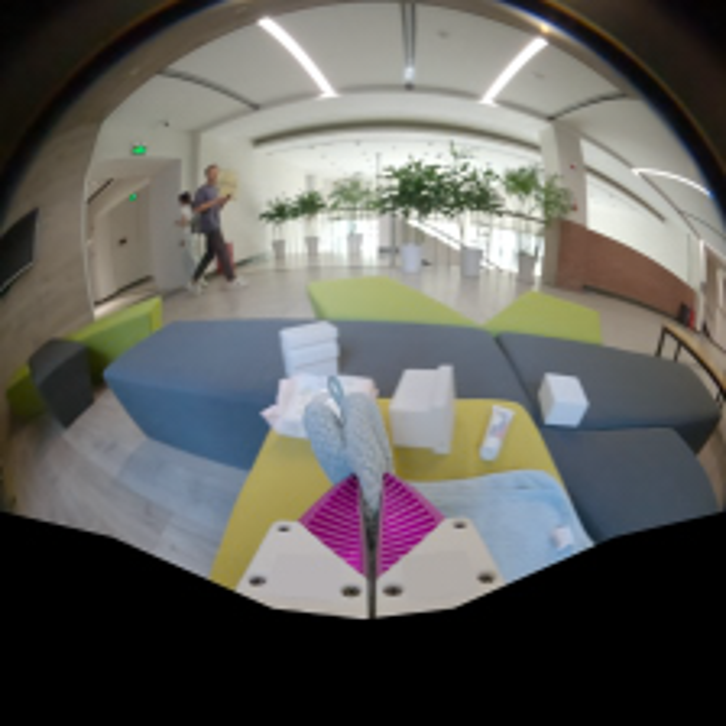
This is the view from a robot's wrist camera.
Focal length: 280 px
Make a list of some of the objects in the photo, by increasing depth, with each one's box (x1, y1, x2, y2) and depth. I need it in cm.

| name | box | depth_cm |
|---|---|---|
| light blue towel | [412, 470, 593, 583] | 23.0 |
| white box | [389, 366, 454, 454] | 35.3 |
| white tube | [480, 405, 515, 460] | 38.6 |
| white box | [538, 373, 590, 428] | 42.3 |
| white folded towel | [279, 321, 337, 350] | 56.8 |
| green ottoman | [483, 292, 603, 344] | 107.8 |
| green ottoman | [308, 275, 476, 327] | 121.0 |
| potted plant | [441, 146, 502, 275] | 326.9 |
| potted plant | [376, 159, 444, 272] | 332.7 |
| potted plant | [327, 175, 373, 253] | 551.6 |
| potted plant | [292, 191, 327, 256] | 557.2 |
| potted plant | [259, 198, 295, 259] | 561.1 |

